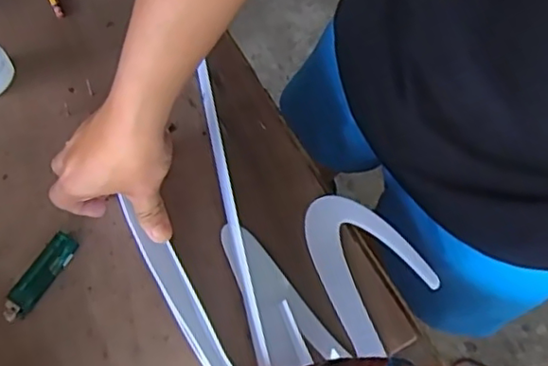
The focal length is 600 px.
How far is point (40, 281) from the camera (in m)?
0.514
